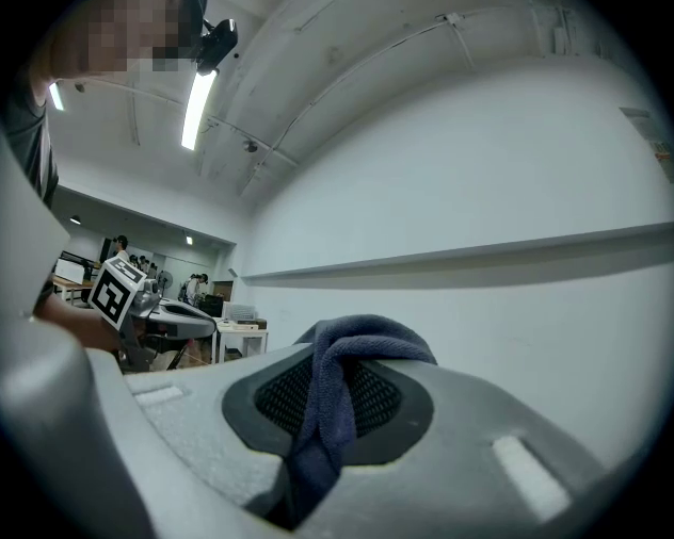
Of the surface at x=462, y=222 and the surface at x=263, y=205, the one farther from the camera is the surface at x=263, y=205.
Relative to the camera, the surface at x=311, y=137 sits at a depth of 5.5 ft.
The depth at the surface at x=308, y=141 is 5.6 ft.
distance from the surface at x=462, y=222 to the surface at x=311, y=137 is roughly 6.5 ft
Of the surface at x=291, y=129 and the surface at x=256, y=258, the one in front from the camera's view is the surface at x=291, y=129.
Along the camera's viewing axis, the surface at x=443, y=188 is 2.3 ft out.
